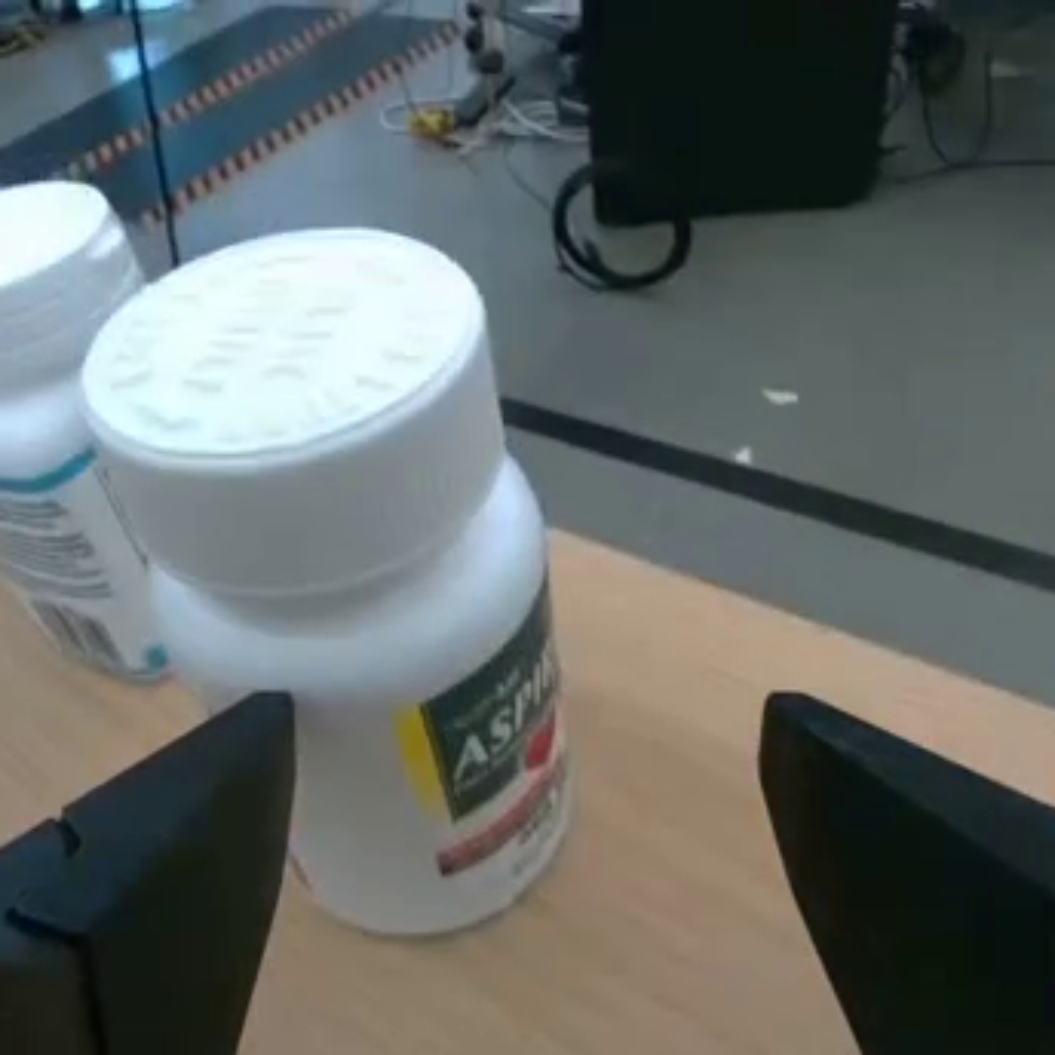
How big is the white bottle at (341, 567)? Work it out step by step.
True size ≈ 10.2 cm
Endpoints: (252, 239), (442, 934)
Size in the image = √((442 - 252)² + (934 - 239)²) = 721 px
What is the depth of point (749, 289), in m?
2.044
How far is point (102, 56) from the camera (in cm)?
384.9
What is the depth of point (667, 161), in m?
2.135
